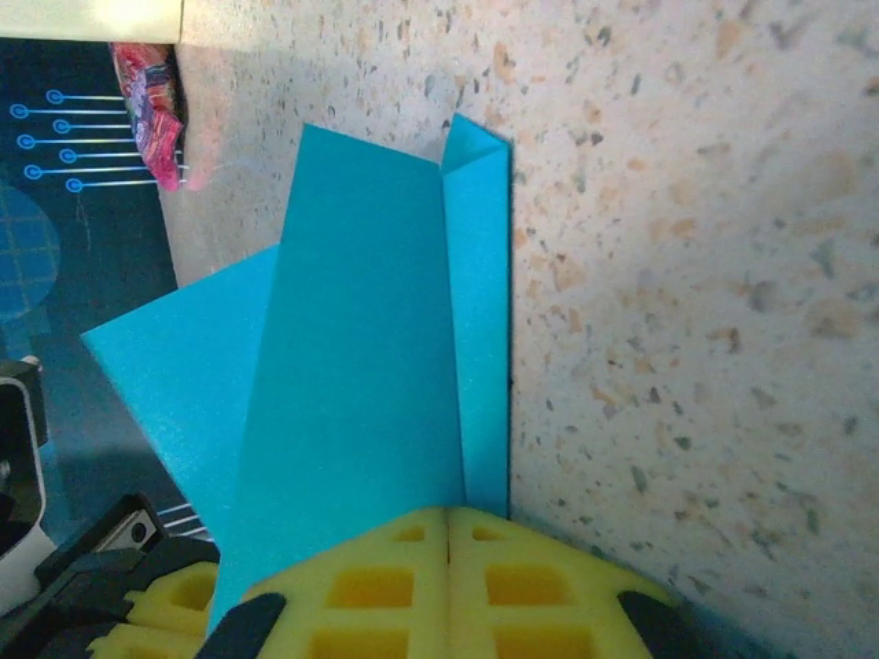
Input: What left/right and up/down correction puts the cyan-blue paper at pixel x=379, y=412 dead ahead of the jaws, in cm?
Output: Left: 1.1 cm, up: 2.4 cm
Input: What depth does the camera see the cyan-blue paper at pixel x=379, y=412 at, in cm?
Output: Around 8.5 cm
